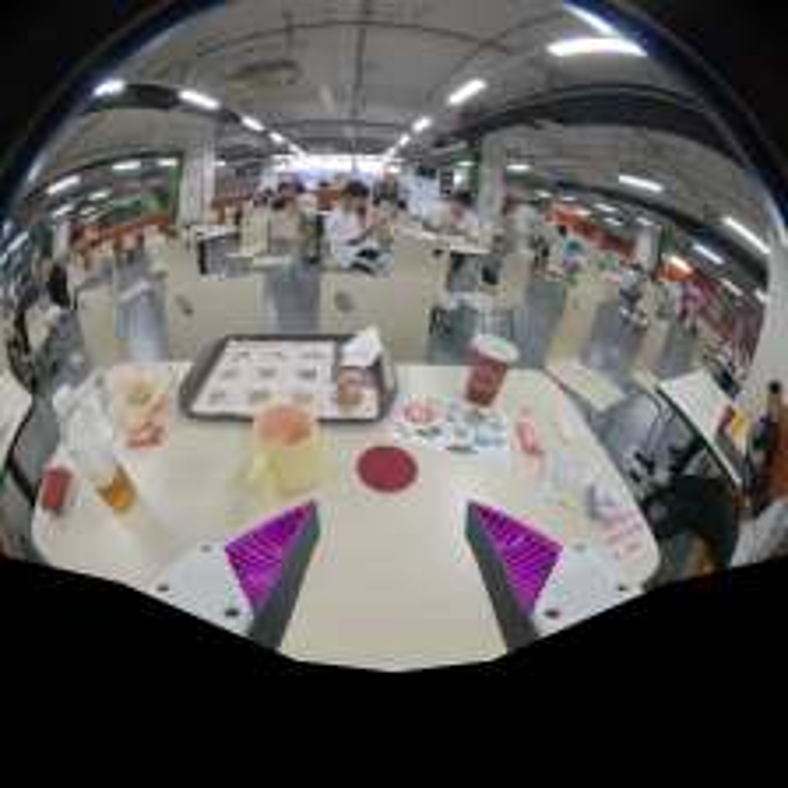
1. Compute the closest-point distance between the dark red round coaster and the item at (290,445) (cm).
6
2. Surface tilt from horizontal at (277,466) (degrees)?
86
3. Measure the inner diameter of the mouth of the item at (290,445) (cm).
8
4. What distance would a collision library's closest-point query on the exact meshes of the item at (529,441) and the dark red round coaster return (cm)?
21
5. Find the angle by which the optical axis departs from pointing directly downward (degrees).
52
